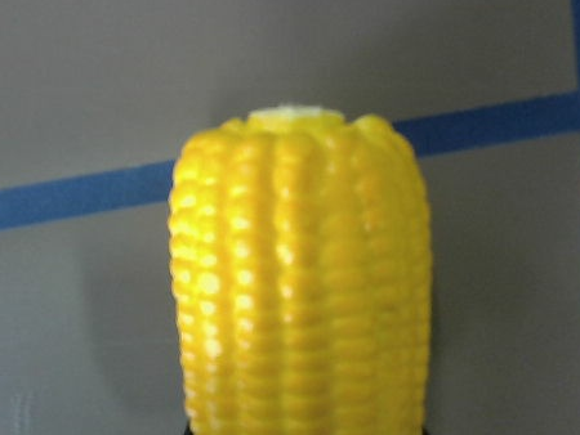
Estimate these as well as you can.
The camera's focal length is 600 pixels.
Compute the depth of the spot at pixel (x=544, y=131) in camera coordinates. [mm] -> Roughly 154 mm.
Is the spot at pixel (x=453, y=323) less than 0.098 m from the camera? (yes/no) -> No.
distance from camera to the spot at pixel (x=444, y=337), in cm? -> Around 16.2 cm.
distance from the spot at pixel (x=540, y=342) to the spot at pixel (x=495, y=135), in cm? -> Estimated: 5.8 cm.
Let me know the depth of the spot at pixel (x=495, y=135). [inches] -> Depth: 6.0 in.
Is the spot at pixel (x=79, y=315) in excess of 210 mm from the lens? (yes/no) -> No.
